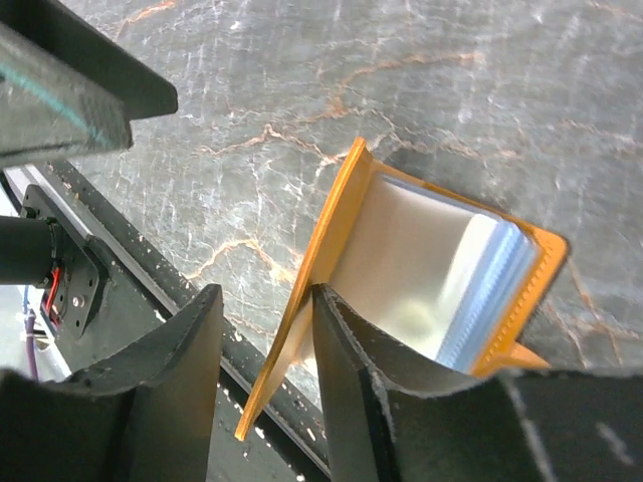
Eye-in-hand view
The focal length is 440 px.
From the jaws, how far left or right is the card holder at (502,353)? Answer in cm. 8.7 right
